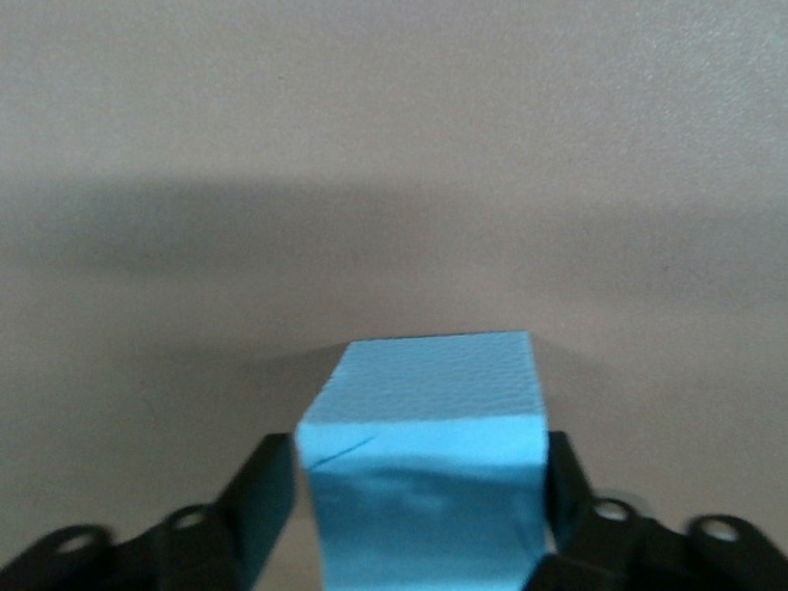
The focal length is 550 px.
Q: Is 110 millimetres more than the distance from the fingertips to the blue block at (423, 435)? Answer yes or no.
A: yes
